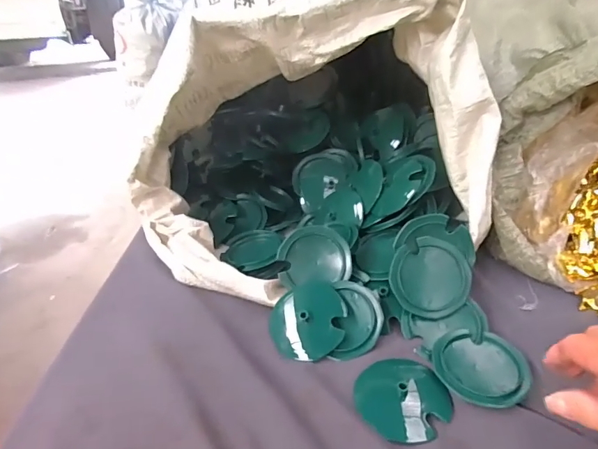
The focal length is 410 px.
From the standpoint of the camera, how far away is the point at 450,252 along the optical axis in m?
0.401

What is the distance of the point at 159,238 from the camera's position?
1.567ft

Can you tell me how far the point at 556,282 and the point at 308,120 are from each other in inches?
14.64

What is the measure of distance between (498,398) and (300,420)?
15.9cm

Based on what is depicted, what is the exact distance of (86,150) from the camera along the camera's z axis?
6.725 feet

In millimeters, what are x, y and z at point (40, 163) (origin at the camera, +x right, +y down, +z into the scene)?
(-1185, -279, 1880)

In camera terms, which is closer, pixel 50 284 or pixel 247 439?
pixel 247 439

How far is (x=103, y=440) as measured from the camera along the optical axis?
1.065 ft

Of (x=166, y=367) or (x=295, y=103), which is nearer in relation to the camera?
(x=166, y=367)

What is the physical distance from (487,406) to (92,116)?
237.8cm

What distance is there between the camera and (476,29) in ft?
1.891

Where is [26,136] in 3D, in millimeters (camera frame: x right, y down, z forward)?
(-1275, -413, 1925)

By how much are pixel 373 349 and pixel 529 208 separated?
0.768 feet

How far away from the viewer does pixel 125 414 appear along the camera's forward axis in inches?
13.41

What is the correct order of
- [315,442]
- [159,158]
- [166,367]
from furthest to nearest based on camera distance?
1. [159,158]
2. [166,367]
3. [315,442]

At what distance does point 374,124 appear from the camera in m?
0.622

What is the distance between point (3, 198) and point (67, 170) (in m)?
0.303

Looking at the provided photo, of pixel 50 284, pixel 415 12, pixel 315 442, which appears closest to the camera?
pixel 315 442

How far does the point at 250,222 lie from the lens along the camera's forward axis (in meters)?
0.547

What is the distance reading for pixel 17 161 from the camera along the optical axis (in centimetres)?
179.7

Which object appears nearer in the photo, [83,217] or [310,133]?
[310,133]

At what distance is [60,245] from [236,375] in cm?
133.8

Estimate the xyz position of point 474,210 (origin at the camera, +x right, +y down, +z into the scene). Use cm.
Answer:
(18.4, -1.5, 43.0)
